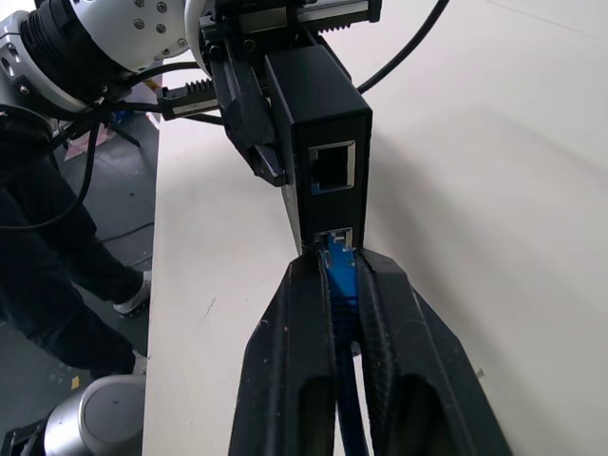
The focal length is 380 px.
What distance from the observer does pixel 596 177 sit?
0.209m

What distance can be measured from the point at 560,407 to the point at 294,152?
15.2 centimetres

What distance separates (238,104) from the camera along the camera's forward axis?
110 millimetres

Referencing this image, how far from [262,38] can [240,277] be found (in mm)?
153

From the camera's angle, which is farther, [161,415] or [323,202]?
[161,415]

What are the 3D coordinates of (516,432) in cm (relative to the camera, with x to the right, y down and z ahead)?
(8.7, 8.2, 14.8)

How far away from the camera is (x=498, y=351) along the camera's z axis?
0.551 ft

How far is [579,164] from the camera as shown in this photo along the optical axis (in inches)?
8.55

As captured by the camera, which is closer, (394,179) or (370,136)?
(370,136)

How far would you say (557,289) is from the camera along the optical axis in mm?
177

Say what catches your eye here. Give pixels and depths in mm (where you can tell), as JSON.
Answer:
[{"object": "small black box", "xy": [318, 123], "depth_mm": 82}, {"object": "blue Ethernet cable", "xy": [339, 270]}]

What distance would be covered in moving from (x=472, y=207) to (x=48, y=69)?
0.260 metres

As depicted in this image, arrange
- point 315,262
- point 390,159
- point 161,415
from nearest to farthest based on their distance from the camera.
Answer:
point 315,262
point 161,415
point 390,159

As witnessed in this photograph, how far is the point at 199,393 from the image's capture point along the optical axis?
204 mm

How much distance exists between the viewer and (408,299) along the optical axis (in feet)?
0.229

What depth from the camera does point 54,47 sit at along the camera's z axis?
0.682ft

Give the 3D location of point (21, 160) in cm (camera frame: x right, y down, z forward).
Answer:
(-18.6, -4.5, 24.8)

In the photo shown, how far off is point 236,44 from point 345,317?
98 millimetres
